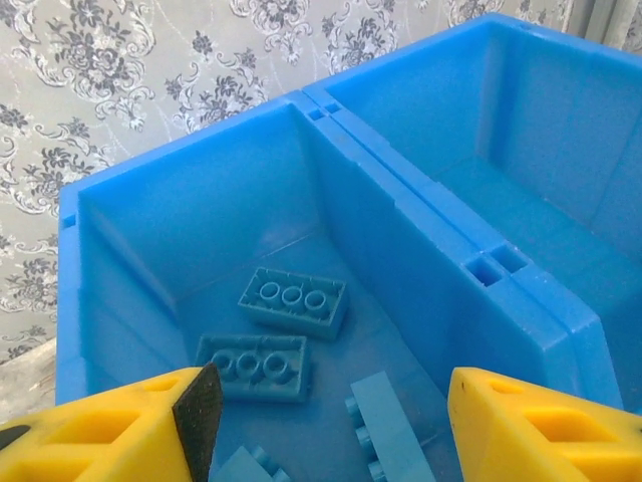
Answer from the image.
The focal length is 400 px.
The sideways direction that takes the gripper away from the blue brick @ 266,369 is right.
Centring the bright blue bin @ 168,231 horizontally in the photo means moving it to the right.
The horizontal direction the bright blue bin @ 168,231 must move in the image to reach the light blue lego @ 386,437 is right.
